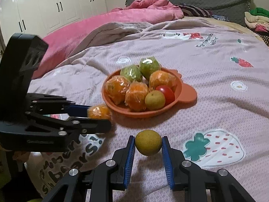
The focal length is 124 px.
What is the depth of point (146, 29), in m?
0.473
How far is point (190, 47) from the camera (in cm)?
31.8
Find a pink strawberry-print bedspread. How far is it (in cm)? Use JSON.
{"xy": [230, 108], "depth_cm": 15.2}
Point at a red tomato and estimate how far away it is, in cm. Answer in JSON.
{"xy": [166, 93], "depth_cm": 16.4}
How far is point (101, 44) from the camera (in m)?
0.405
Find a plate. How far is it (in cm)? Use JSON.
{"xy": [186, 95], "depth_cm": 16.6}
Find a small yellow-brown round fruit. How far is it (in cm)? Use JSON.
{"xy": [148, 142], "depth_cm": 10.9}
